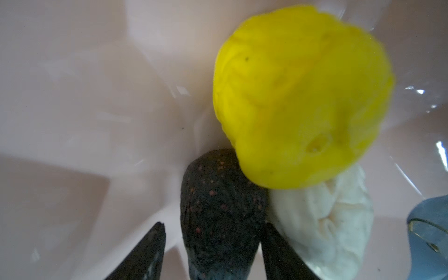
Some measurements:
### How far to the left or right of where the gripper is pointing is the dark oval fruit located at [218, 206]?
right by 0.1 inches

